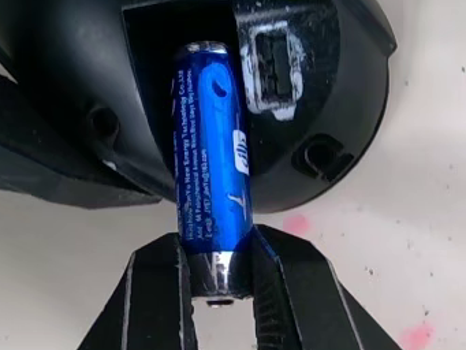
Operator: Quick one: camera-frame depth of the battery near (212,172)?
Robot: approx. 0.096 meters
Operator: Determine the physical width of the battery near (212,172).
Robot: approx. 0.013 meters
